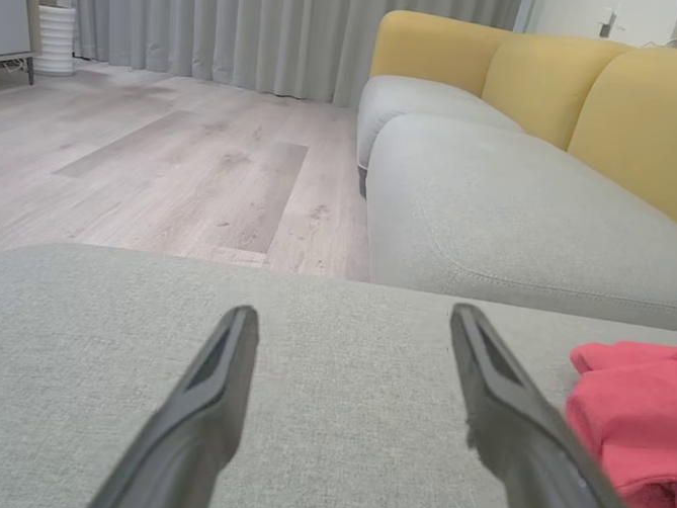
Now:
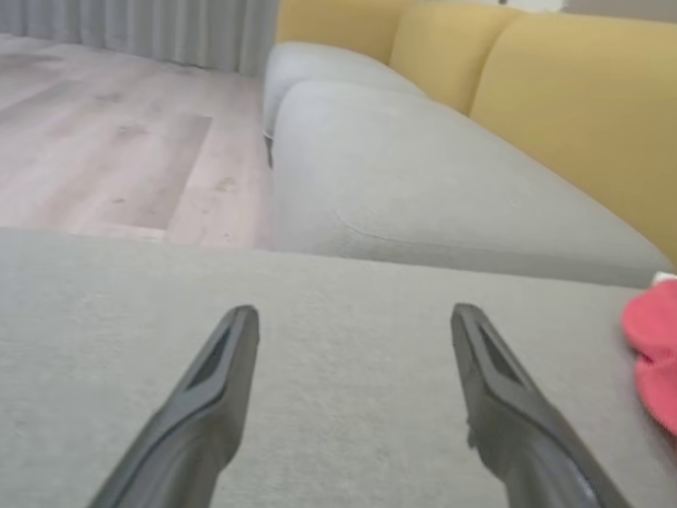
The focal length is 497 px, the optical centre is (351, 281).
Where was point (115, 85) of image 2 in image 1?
[221, 115]
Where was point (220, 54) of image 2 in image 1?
[316, 86]
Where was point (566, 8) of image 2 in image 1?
[674, 42]
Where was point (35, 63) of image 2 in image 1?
[152, 94]
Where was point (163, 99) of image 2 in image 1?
[263, 129]
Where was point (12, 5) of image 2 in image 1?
[133, 41]
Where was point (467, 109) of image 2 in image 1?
[565, 144]
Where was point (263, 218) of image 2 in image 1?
[355, 246]
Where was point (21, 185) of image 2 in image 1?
[139, 206]
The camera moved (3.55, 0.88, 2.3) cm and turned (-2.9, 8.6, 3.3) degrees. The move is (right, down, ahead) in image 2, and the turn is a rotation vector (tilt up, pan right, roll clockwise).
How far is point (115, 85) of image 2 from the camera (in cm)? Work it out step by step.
Match in image 1: (221, 115)
Lens distortion: small
Without the rotation = (221, 115) rotated by (2.9, -8.6, -3.3) degrees = (123, 87)
Shift in x = 123 - 115 = 8 px, too small to triangulate
Estimated depth ≈ 234.1 cm
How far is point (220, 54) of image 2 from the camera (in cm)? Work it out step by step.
Match in image 1: (316, 86)
Lens distortion: small
Without the rotation = (316, 86) rotated by (2.9, -8.6, -3.3) degrees = (225, 56)
Shift in x = 225 - 220 = 5 px, too small to triangulate
Estimated depth ≈ 323.6 cm
